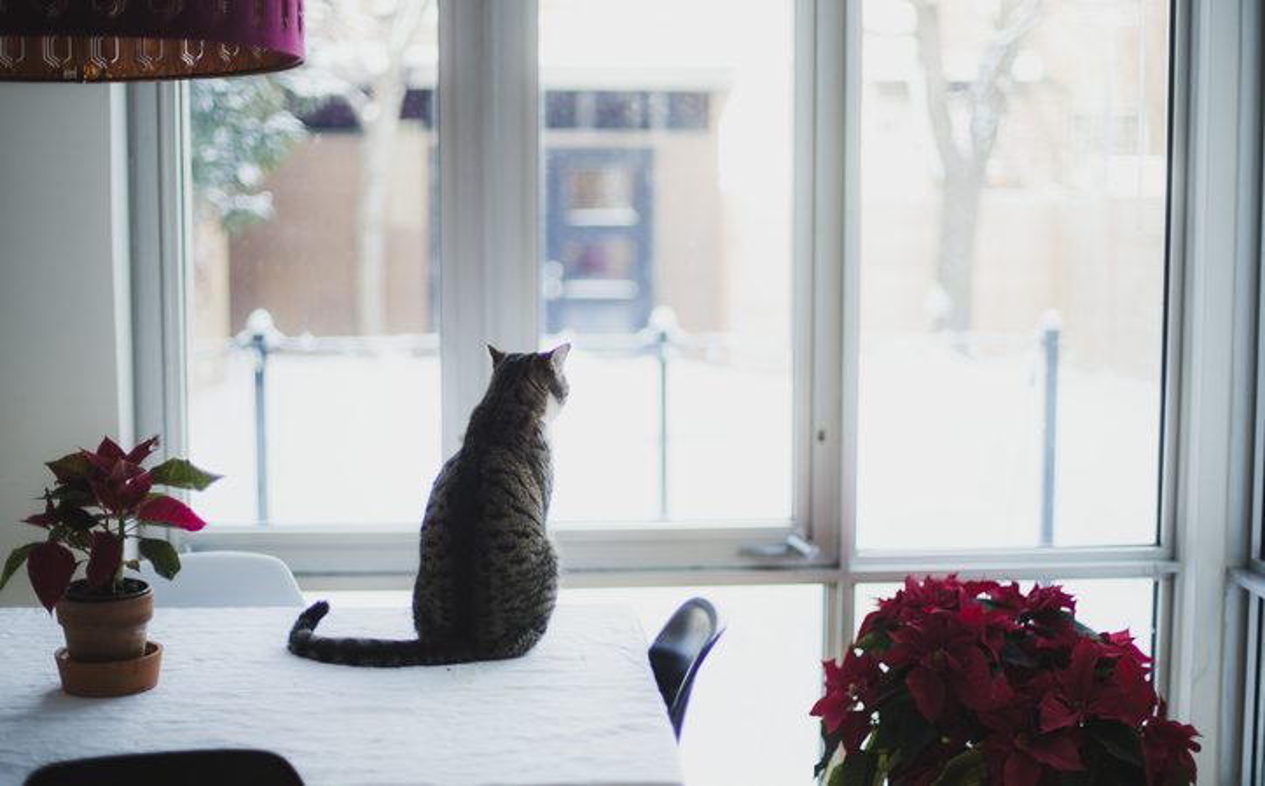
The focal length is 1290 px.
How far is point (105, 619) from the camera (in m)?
1.86
